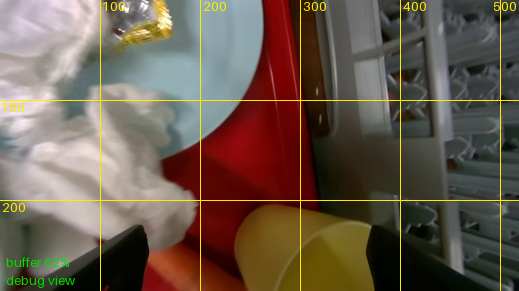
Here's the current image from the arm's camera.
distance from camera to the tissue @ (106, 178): 11.9cm
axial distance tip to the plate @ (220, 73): 11.3cm
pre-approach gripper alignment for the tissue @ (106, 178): left: 6.9cm, up: 0.6cm
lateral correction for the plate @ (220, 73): left: 2.7cm
